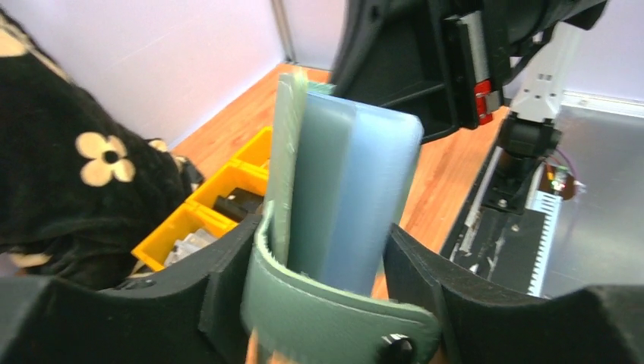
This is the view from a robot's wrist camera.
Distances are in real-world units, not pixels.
Input: how far between the spot at pixel [487, 339] and the spot at pixel [484, 290]
Output: 24 mm
Input: Which is more close to camera, the spot at pixel [487, 339] or the spot at pixel [205, 343]?
Output: the spot at pixel [487, 339]
Input: Camera distance of the spot at pixel [577, 213]?
Output: 543 mm
Input: how far between the spot at pixel [577, 213] and the spot at pixel [399, 81]
Output: 556 mm
Input: Who's farther from the camera here, the spot at pixel [380, 136] or the spot at pixel [484, 290]?
Output: the spot at pixel [380, 136]
Input: is the spot at pixel [153, 320] closer than 100 mm to the camera
Output: yes
Input: What depth does the camera see the spot at pixel [399, 81] at?
Output: 154 mm
